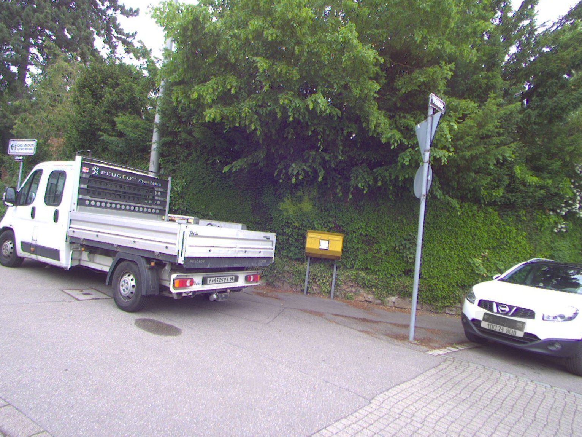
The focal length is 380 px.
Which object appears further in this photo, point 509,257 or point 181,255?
point 509,257

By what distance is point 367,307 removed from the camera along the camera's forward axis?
27.8 feet

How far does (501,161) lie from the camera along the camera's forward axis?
29.1 feet

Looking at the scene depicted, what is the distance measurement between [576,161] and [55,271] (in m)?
12.0

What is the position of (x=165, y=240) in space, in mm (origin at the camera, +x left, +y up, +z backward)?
(1677, -275, -4982)

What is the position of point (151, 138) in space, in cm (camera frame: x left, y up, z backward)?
(376, 206, -1009)

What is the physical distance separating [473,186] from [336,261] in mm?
3457

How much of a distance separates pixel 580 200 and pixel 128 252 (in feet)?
35.2

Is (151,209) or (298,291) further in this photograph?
(298,291)

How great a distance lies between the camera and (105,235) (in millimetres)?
5723

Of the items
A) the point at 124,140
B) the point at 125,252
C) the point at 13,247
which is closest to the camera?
the point at 125,252

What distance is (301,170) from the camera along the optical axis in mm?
7637

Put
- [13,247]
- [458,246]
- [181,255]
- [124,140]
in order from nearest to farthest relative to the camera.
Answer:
1. [181,255]
2. [13,247]
3. [458,246]
4. [124,140]

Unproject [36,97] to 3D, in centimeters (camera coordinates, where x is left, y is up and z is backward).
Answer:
(1006, 459, -1485)

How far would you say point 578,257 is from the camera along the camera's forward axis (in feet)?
34.4

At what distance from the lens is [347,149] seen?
827 centimetres

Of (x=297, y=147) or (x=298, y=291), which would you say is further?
(x=298, y=291)

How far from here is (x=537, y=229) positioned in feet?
31.3

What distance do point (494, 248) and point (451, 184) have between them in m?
2.04

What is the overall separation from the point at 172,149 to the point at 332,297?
5.45m

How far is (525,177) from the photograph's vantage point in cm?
887

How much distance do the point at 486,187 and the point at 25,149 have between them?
47.1 feet

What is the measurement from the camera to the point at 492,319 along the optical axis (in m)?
5.77
